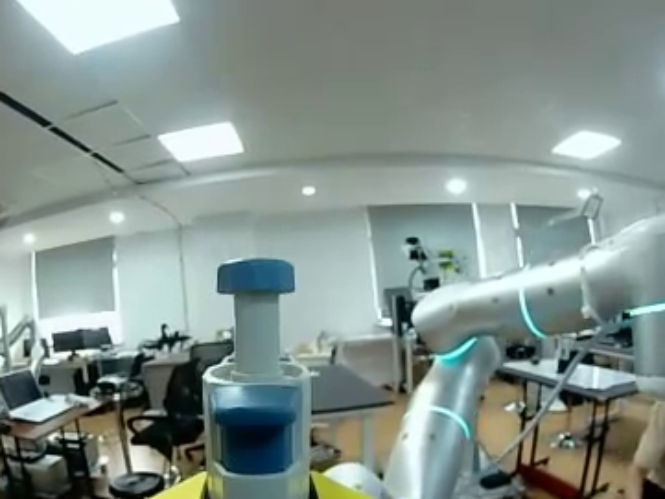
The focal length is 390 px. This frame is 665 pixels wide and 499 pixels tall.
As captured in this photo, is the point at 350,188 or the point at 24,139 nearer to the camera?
the point at 24,139

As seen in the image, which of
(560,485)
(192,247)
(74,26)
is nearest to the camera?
(74,26)

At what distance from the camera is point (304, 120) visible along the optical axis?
9.809ft

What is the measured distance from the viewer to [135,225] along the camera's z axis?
476.9cm

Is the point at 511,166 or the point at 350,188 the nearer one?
the point at 511,166

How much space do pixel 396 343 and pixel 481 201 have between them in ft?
8.053

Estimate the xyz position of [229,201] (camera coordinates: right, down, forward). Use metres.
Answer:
(-1.221, -0.603, 4.618)

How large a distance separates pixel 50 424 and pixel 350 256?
4.311 meters

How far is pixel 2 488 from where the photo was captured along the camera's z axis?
1630 millimetres

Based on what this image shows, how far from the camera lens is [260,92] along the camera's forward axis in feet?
8.134

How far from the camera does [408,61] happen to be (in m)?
2.246

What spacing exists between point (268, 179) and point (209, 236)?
64.54 inches

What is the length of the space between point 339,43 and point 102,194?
2955 millimetres

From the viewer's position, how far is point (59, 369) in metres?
4.121

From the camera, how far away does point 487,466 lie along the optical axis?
210.5 centimetres

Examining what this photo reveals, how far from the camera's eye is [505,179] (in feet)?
14.705

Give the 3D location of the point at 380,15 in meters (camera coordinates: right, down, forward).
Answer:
(0.306, -1.239, 1.789)

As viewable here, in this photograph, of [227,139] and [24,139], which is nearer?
[24,139]

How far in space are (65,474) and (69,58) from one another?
266.5cm

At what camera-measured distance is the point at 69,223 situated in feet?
13.169

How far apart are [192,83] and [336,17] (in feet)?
3.223

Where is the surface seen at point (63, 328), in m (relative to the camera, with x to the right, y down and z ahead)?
(-3.932, 1.033, 4.690)

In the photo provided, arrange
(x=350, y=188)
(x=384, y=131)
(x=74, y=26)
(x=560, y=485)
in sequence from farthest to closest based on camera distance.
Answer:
1. (x=350, y=188)
2. (x=384, y=131)
3. (x=560, y=485)
4. (x=74, y=26)
